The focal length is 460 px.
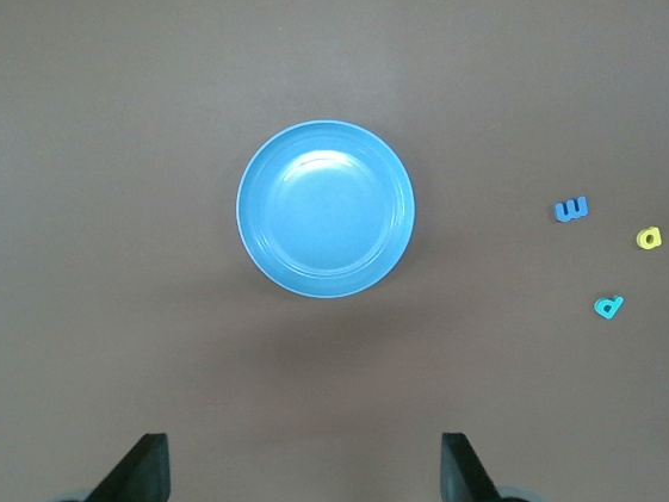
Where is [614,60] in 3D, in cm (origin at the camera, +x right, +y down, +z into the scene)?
(31.5, -21.4, 52.3)

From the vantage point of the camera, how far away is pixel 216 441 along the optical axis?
0.58 metres

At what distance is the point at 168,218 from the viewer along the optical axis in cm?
53.5

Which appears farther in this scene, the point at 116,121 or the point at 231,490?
the point at 231,490

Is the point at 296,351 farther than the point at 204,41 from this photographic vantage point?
Yes

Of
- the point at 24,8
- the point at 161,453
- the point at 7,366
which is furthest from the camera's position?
the point at 7,366

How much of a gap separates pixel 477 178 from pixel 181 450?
501 mm

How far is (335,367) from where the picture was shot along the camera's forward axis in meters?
0.57

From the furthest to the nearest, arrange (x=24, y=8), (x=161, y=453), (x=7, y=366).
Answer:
(x=7, y=366) > (x=24, y=8) > (x=161, y=453)

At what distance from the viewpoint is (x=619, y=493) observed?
621 mm

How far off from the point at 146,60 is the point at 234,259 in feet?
0.78

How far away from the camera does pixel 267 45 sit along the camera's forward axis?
508 mm

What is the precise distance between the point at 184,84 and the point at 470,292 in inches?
16.09

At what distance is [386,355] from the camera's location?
0.57 metres

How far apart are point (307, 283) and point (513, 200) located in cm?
26.2

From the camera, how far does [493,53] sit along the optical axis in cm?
51.8

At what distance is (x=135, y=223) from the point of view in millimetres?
535

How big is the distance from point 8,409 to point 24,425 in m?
0.03

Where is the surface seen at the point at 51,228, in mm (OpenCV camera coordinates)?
(-327, -26, 532)

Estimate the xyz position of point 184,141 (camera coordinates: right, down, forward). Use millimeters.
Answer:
(-168, -122, 521)

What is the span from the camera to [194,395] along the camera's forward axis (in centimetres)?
57.3

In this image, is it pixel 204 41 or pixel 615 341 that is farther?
pixel 615 341

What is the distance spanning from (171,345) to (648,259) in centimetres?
59.7
